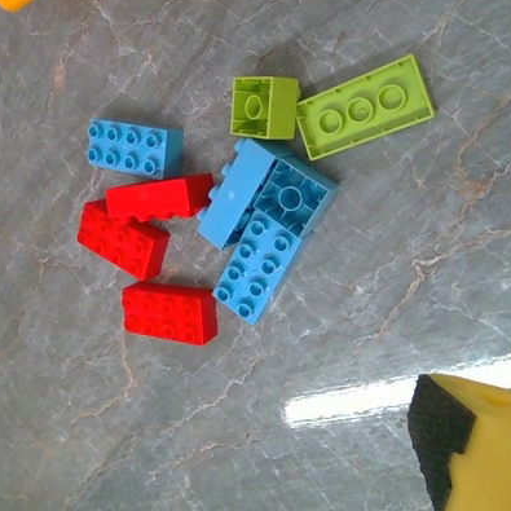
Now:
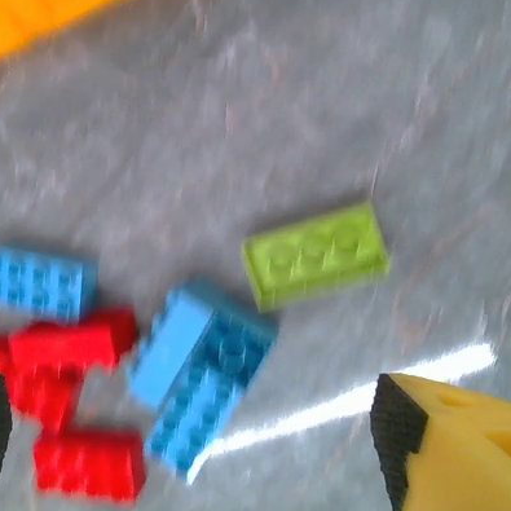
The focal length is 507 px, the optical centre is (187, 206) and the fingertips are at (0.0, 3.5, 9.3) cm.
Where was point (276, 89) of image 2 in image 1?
out of view
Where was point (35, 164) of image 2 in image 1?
[135, 48]
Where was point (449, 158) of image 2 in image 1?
out of view
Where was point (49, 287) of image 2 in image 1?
[139, 151]
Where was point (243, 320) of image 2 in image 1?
[302, 174]
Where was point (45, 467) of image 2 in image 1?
[132, 312]
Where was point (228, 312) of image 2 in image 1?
[287, 166]
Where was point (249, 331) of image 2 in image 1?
[307, 185]
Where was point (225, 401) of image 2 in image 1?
[285, 252]
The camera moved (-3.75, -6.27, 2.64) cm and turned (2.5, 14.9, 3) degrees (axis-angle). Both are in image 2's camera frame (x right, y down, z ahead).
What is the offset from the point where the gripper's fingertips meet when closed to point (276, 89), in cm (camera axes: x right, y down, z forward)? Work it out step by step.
Same point in image 1: out of view, so can't triangulate
Depth: about 24.8 cm
Right of the camera = (x - centre x) * depth / focal length = (276 - 187) * 24.8 / 507 = 4.4 cm
Down from the camera = (y - centre y) * depth / focal length = (89 - 206) * 24.8 / 507 = -5.7 cm
Offset = (right, down, depth) - fingertips = (4.4, -5.7, 24.8) - (0.0, 3.5, 9.3) = (4.4, -9.2, 15.5) cm
Would the fingertips close on that exact spot? no
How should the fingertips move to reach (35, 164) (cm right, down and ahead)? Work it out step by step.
Same point in image 1: (135, 48)
Lens distortion: small
Corrected for the turn = (135, 48) rotated by (-2.5, -14.9, -3) degrees = (-12, 69)
Parallax in y = 69 - 164 = -95 px
Pixels from centre = 69 - 206 = -137 px
Depth = (focal length * move down - pixels from centre * move ahead) / parallax = (507 * (-6.27) - (-137) * 2.64) / (-95) = (-3178.89 - (-361.68)) / (-95) = -2817.21 / (-95) = 29.7 cm
Right of the camera = (x - centre x) * depth / focal length = (35 - 187) * 29.7 / 507 = -8.9 cm
Down from the camera = (y - centre y) * depth / focal length = (164 - 206) * 29.7 / 507 = -2.5 cm
Offset = (right, down, depth) - fingertips = (-8.9, -2.5, 29.7) - (0.0, 3.5, 9.3) = (-8.9, -6.0, 20.4) cm
Would the fingertips close on that exact spot? no
